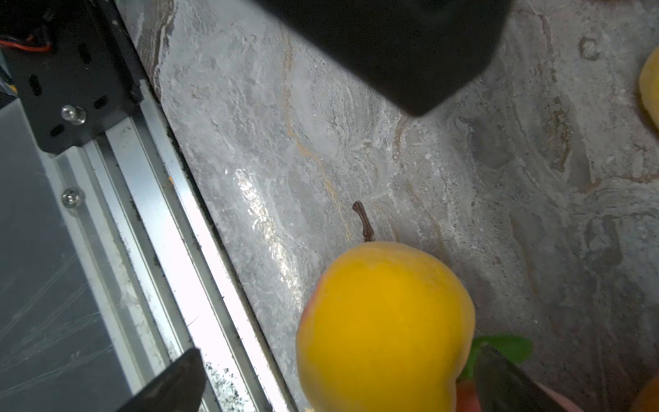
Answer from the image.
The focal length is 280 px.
Prompt: how far away is the spot at (337, 71) from the camera in this shot
Options: 18 centimeters | 10 centimeters
Response: 18 centimeters

Prompt: distance camera the spot at (648, 58)
Options: 21 centimeters | 14 centimeters
Response: 14 centimeters

Prompt: Tell me which of the spot at (258, 371) and the spot at (317, 316) sits nearer to the lens.
Options: the spot at (258, 371) | the spot at (317, 316)
Response: the spot at (317, 316)

